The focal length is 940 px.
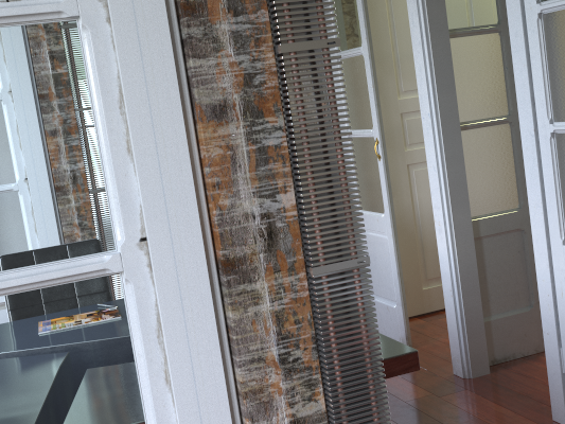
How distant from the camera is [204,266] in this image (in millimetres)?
1654

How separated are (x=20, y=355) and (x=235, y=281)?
38 cm

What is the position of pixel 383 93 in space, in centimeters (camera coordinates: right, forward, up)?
(59, 545, 69)

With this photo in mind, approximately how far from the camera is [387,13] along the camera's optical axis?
5.44m

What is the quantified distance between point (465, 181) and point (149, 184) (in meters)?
2.85

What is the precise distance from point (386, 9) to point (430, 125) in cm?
144

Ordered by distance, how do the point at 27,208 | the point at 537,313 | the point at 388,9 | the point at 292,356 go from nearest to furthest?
1. the point at 27,208
2. the point at 292,356
3. the point at 537,313
4. the point at 388,9

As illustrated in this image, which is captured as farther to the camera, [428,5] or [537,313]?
[537,313]

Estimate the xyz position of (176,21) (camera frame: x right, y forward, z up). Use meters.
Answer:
(-0.18, 1.62, 0.33)

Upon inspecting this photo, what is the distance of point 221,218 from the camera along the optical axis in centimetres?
165

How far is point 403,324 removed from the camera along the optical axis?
4.93 meters

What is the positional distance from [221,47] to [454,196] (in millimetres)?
2769

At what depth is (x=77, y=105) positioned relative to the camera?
5.23 ft

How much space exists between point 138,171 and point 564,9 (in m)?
2.09

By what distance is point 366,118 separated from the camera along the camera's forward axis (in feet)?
16.3

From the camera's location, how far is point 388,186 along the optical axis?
4.85 m

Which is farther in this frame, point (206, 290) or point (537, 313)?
point (537, 313)

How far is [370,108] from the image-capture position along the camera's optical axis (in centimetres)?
489

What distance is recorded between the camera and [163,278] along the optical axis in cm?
163

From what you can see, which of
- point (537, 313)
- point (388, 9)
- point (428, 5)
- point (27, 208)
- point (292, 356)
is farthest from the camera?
point (388, 9)

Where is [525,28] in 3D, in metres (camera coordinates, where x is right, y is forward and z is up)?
(0.89, 3.40, 0.68)

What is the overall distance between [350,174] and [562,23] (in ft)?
6.04

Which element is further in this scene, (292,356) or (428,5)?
(428,5)
